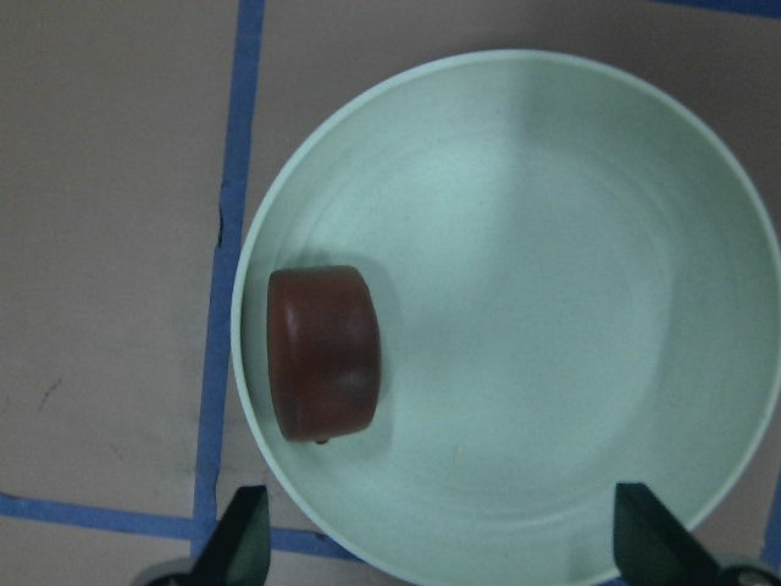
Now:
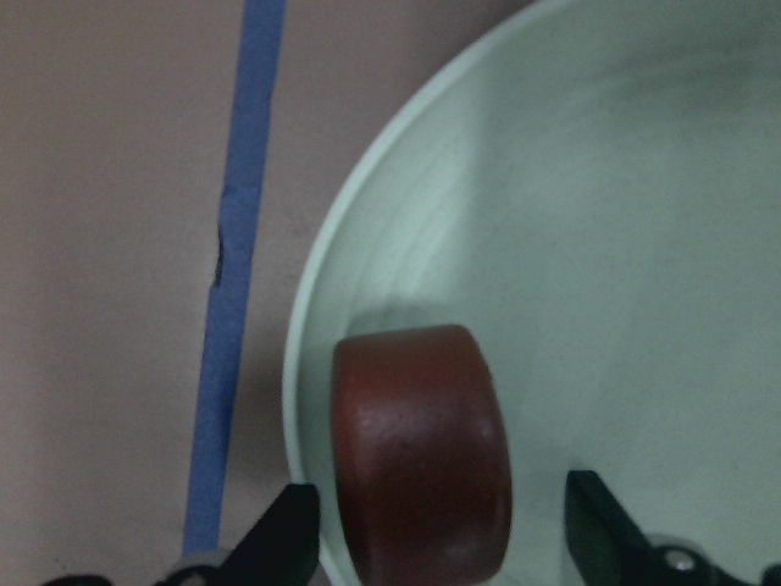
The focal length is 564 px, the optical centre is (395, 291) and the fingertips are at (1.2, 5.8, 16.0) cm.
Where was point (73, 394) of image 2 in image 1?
[124, 325]
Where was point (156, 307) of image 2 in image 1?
[180, 262]
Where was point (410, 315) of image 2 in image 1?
[319, 259]
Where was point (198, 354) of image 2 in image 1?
[207, 294]
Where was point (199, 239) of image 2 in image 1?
[207, 216]
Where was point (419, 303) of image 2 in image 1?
[324, 252]
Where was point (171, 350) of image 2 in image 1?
[190, 292]
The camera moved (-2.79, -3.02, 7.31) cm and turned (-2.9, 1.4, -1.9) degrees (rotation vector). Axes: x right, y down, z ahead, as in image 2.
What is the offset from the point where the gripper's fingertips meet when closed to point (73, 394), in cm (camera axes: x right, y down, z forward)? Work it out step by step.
Match in image 1: (124, 325)
Lens distortion: small
With the camera's turn undone = (124, 325) rotated by (2.9, -1.4, 1.9) degrees = (107, 287)
Shift in y = 287 − 394 = -107 px
Pixels from centre = 287 − 291 = -4 px
Depth = (focal length × move down − pixels from centre × move ahead) / shift = (564 × (-3.02) − (-4) × 7.31) / (-107) = (-1703.28 − (-29.24)) / (-107) = -1674.04 / (-107) = 15.6 cm
Right of the camera = (x − centre x) × depth / focal length = (73 − 395) × 15.6 / 564 = -8.9 cm
Down from the camera = (y − centre y) × depth / focal length = (394 − 291) × 15.6 / 564 = 2.8 cm
Offset = (right, down, depth) − fingertips = (-8.9, 2.8, 15.6) − (1.2, 5.8, 16.0) = (-10.1, -3.0, -0.4) cm
Between the fingers? no
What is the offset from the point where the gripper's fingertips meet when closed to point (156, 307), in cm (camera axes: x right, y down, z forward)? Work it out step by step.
Match in image 1: (180, 262)
Lens distortion: small
With the camera's turn undone = (180, 262) rotated by (2.9, -1.4, 1.9) degrees = (165, 225)
Shift in y = 225 − 307 = -82 px
Pixels from centre = 225 − 291 = -66 px
Depth = (focal length × move down − pixels from centre × move ahead) / shift = (564 × (-3.02) − (-66) × 7.31) / (-82) = (-1703.28 − (-482.46)) / (-82) = -1220.82 / (-82) = 14.9 cm
Right of the camera = (x − centre x) × depth / focal length = (156 − 395) × 14.9 / 564 = -6.3 cm
Down from the camera = (y − centre y) × depth / focal length = (307 − 291) × 14.9 / 564 = 0.4 cm
Offset = (right, down, depth) − fingertips = (-6.3, 0.4, 14.9) − (1.2, 5.8, 16.0) = (-7.5, -5.4, -1.1) cm
Between the fingers? no
